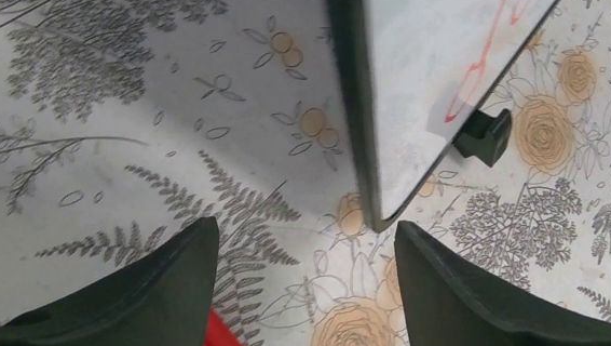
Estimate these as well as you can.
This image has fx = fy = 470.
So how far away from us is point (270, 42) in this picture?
Estimated at 7.8in.
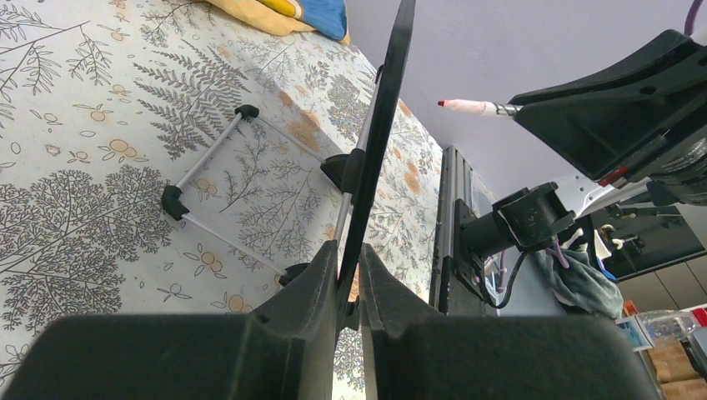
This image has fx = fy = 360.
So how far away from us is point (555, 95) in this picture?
Estimated at 9.8in.
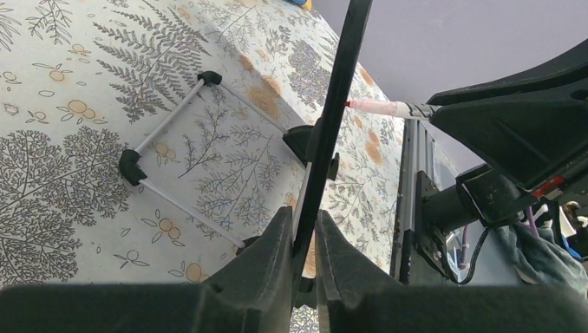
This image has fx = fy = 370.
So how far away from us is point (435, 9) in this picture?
Estimated at 27.3in.
